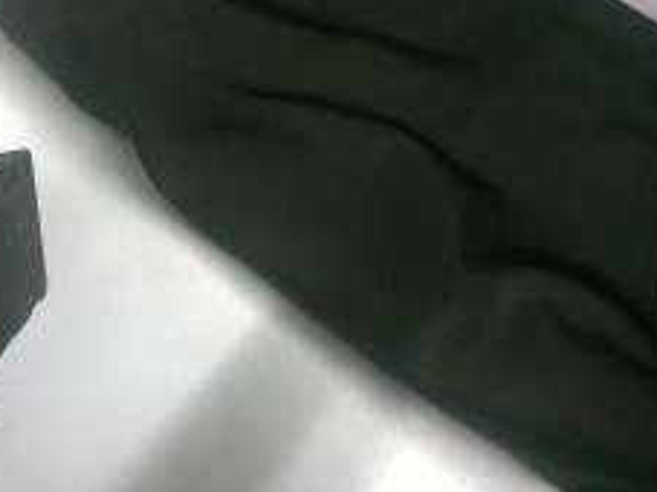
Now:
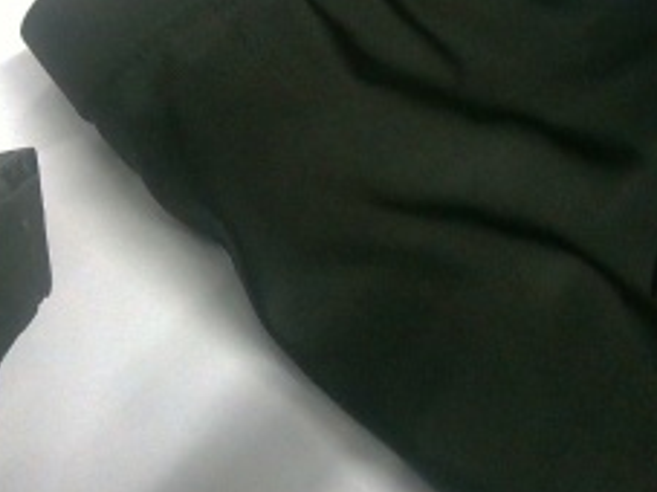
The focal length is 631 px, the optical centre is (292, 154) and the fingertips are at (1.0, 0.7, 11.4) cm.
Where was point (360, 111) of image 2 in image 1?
[231, 28]
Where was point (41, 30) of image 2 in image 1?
out of view
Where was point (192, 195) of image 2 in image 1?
[99, 95]
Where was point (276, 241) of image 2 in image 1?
[162, 123]
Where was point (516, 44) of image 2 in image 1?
out of view
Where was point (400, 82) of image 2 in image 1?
[266, 7]
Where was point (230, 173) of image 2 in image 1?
[125, 74]
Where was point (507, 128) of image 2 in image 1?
[356, 42]
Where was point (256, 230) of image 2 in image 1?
[148, 118]
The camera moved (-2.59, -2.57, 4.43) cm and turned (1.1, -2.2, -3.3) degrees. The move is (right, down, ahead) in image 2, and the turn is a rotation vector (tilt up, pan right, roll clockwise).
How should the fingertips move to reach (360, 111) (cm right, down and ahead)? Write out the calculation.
In image 1: (231, 28)
Lens distortion: small
With the camera's turn undone = (231, 28) rotated by (-1.1, 2.2, 3.3) degrees = (262, 38)
Shift in x = 262 - 360 = -98 px
Pixels from centre = 262 - 292 = -30 px
Depth = (focal length * move right - pixels from centre * move ahead) / shift = (631 * (-2.59) - (-30) * 4.43) / (-98) = (-1634.29 - (-132.9)) / (-98) = -1501.39 / (-98) = 15.3 cm
Right of the camera = (x - centre x) * depth / focal length = (360 - 292) * 15.3 / 631 = 1.6 cm
Down from the camera = (y - centre y) * depth / focal length = (111 - 154) * 15.3 / 631 = -1.0 cm
From the fingertips = (right, down, depth) - fingertips = (1.6, -1.0, 15.3) - (1.0, 0.7, 11.4) = (0.6, -1.7, 3.9) cm
Would the fingertips close on that exact spot? no
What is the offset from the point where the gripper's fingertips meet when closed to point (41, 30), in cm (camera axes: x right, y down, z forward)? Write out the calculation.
In image 1: out of view, so can't triangulate
Estimated depth ≈ 13.8 cm
Right of the camera = (x - centre x) * depth / focal length = (41 - 292) * 13.8 / 631 = -5.5 cm
Down from the camera = (y - centre y) * depth / focal length = (30 - 154) * 13.8 / 631 = -2.7 cm
From the fingertips = (right, down, depth) - fingertips = (-5.5, -2.7, 13.8) - (1.0, 0.7, 11.4) = (-6.5, -3.4, 2.4) cm
Would the fingertips close on that exact spot? no
